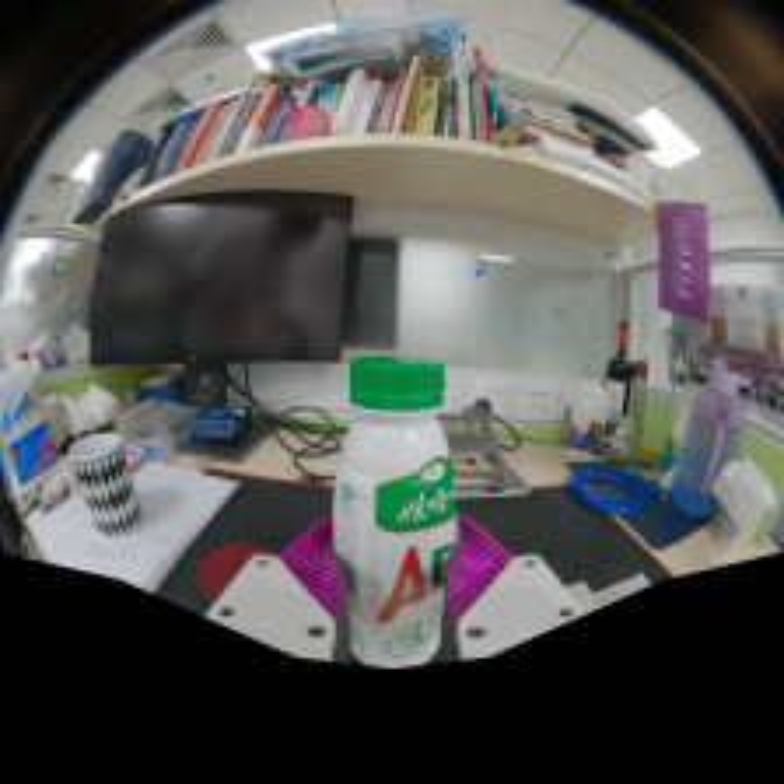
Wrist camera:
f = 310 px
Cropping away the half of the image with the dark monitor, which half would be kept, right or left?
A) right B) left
A
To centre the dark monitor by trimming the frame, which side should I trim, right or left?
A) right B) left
A
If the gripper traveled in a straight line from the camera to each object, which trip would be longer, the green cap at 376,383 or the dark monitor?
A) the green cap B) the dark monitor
B
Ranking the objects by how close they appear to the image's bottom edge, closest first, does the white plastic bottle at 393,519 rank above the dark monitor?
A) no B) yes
B
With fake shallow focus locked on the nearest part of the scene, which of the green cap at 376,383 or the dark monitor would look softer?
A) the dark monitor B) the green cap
A
